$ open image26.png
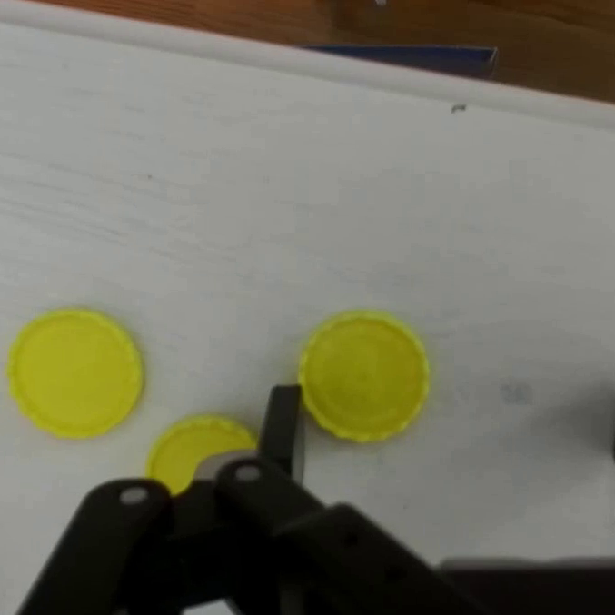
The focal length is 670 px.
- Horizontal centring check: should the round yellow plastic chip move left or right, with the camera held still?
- Right
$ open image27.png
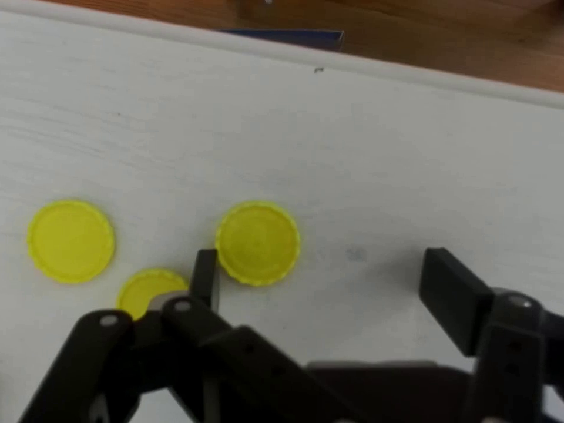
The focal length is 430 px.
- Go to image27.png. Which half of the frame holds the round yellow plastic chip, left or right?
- Left
